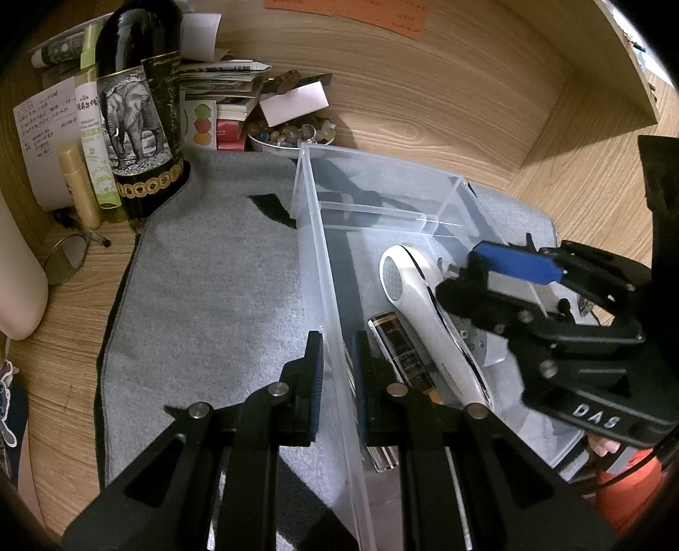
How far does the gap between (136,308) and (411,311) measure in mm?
201

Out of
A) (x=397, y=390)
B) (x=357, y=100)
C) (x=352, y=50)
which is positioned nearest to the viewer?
(x=397, y=390)

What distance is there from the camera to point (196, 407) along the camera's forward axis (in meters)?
0.06

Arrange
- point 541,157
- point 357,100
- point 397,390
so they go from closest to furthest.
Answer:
point 397,390 → point 357,100 → point 541,157

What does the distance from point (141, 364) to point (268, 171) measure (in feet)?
0.69

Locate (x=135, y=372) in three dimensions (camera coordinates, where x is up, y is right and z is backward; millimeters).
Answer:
(-64, -133, -123)

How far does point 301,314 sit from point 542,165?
1.711 feet

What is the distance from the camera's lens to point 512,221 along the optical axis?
35.9cm

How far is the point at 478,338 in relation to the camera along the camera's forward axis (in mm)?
169

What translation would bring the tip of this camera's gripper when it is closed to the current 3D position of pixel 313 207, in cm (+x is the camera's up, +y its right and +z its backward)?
(7.2, -1.4, -1.1)

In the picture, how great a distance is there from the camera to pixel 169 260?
178 mm

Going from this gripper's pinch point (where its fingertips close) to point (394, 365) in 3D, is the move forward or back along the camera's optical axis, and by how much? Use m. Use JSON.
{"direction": "forward", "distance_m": 0.033}

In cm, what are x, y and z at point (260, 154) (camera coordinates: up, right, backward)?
(12.3, -8.1, -24.0)

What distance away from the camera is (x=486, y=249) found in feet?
0.47

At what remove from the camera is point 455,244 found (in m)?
0.24

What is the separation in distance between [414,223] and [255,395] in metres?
0.24

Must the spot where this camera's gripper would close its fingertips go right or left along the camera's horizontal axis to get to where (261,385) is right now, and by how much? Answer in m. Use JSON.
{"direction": "left", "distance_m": 0.048}

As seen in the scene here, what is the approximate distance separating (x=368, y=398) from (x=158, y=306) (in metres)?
0.16

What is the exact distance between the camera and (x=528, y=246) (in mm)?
340

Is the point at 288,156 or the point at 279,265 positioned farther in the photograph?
the point at 288,156

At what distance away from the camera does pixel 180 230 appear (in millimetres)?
192

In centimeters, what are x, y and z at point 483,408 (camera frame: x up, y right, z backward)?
(-4.1, 4.4, -6.3)

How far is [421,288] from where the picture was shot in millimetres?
172

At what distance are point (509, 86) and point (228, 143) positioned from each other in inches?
17.48

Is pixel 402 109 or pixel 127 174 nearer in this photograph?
pixel 127 174

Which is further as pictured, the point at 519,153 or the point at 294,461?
the point at 519,153

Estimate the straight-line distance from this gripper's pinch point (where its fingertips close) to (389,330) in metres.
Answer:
0.06
